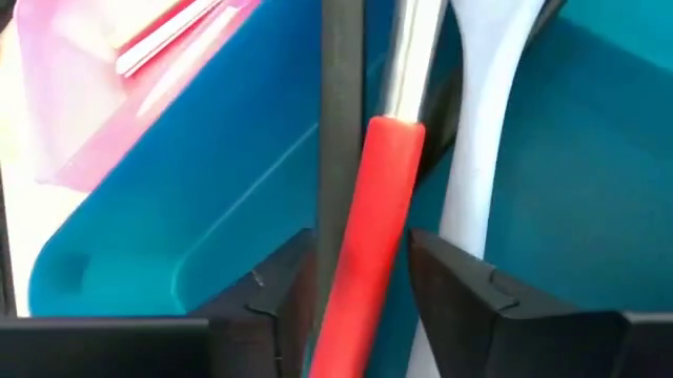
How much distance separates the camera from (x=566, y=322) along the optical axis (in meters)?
0.045

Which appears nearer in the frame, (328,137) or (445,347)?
(445,347)

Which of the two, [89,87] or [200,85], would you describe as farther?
[89,87]

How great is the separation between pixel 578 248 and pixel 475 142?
60mm

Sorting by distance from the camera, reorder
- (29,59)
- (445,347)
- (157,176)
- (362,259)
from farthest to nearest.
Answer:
(29,59), (157,176), (362,259), (445,347)

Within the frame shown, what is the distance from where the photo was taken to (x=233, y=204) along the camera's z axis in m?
0.188

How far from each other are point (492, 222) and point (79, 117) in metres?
0.254

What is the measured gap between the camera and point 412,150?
100 millimetres

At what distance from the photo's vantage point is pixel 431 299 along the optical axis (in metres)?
0.087

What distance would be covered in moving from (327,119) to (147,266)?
0.135m

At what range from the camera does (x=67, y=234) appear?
0.486ft

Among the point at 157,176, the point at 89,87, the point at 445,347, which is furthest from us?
the point at 89,87

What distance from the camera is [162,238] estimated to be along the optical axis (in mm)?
179

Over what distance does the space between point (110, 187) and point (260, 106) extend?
7.3 centimetres

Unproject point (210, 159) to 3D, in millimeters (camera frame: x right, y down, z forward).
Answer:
(-60, -14, 164)

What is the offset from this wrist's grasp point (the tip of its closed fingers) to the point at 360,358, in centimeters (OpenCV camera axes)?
(-0.3, 3.6, 0.1)

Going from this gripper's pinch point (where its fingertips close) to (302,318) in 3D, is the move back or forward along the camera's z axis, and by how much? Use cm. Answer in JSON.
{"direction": "back", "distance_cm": 2.9}

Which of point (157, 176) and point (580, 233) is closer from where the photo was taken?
point (580, 233)

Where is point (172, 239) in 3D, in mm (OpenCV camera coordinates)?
(-88, 28, 184)

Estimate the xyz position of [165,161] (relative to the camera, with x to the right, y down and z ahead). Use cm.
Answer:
(-7.6, -1.2, 15.2)

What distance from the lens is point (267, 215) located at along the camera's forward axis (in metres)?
0.179

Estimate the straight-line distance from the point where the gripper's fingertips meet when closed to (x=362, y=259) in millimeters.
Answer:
7

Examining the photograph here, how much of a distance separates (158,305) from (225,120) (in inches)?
4.15

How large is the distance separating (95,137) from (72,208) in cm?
15.1

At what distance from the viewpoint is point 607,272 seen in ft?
0.372

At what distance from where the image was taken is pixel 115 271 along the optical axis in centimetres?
16.7

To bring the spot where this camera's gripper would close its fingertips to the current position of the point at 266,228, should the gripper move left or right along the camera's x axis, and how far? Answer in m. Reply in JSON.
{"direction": "left", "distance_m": 0.046}
